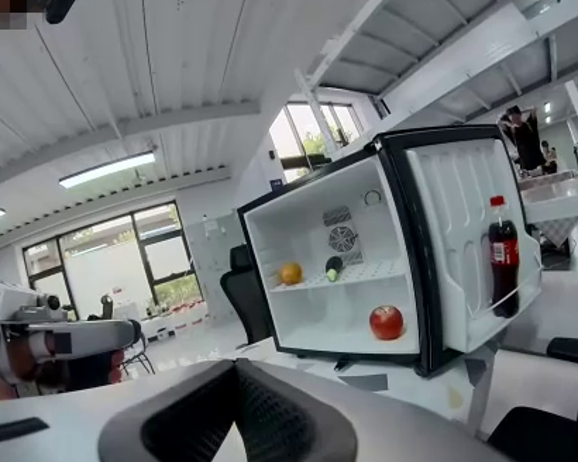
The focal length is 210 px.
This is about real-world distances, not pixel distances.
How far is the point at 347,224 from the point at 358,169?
23.5 centimetres

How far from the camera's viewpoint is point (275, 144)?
4346 millimetres

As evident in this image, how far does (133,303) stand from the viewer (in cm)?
275.4

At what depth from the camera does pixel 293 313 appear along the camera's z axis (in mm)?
659

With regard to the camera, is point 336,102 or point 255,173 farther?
point 336,102

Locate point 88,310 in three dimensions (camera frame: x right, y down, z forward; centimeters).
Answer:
(-347.5, 136.3, 251.1)

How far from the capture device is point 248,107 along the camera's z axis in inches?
95.95

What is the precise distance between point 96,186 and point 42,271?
2115mm

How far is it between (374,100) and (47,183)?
3.92 metres

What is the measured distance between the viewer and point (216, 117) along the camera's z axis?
2246 mm

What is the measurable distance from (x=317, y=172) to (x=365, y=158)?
10.6 cm

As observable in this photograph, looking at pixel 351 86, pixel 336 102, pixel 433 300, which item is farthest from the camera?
pixel 336 102

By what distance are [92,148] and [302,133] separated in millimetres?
4103

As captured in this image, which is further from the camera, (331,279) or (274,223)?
(274,223)

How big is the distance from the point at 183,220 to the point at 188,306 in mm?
1552

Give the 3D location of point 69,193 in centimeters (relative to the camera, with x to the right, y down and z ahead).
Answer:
(-347.9, -74.1, 232.1)

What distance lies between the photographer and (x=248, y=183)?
3902mm

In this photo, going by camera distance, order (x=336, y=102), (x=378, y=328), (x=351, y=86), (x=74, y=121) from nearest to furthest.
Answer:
(x=378, y=328) < (x=351, y=86) < (x=74, y=121) < (x=336, y=102)

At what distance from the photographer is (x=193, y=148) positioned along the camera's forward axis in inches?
117.27

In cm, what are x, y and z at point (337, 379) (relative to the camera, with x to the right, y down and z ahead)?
(13.1, 34.5, 44.3)

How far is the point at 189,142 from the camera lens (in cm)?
278.5

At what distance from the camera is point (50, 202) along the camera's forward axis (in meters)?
2.15

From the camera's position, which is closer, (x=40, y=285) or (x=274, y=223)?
(x=274, y=223)
